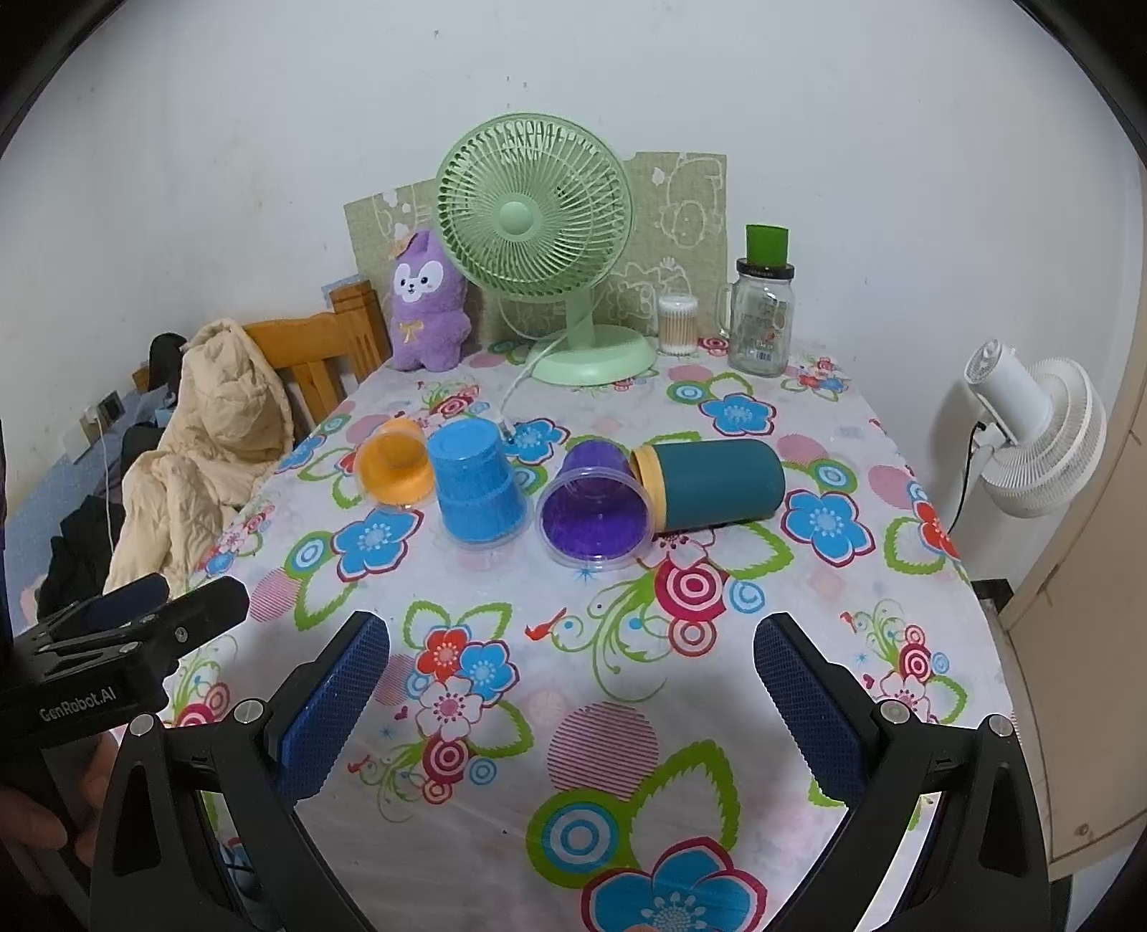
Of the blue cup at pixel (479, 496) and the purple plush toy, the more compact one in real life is the blue cup.
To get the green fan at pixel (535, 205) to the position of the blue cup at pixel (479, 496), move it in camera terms 3 centimetres left, 28 centimetres down and 5 centimetres back.
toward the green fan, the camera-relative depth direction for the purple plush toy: closer
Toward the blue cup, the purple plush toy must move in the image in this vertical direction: down.
